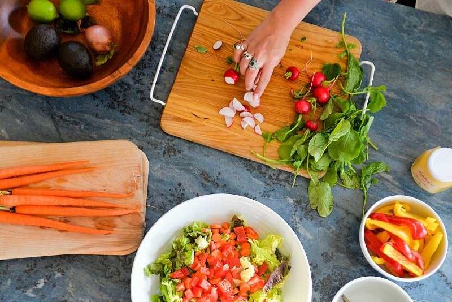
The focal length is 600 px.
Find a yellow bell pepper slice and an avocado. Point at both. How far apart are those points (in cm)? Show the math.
Yellow bell pepper slice: at (402, 260), depth ~ 94.4 cm
Avocado: at (75, 59), depth ~ 93.8 cm
Gap across the image ~ 60.0 cm
Depth gap = 94.4 - 93.8 = 0.6 cm
Straight-line distance = sqrt(gap across the image**2 + depth gap**2) = sqrt(60.0**2 + 0.6**2) = 60.0 cm
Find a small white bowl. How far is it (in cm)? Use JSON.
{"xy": [419, 212], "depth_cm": 99.2}
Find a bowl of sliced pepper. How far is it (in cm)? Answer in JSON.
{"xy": [403, 238], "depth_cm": 95.1}
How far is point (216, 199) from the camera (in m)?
0.94
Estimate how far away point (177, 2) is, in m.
1.08
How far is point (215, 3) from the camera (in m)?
1.06
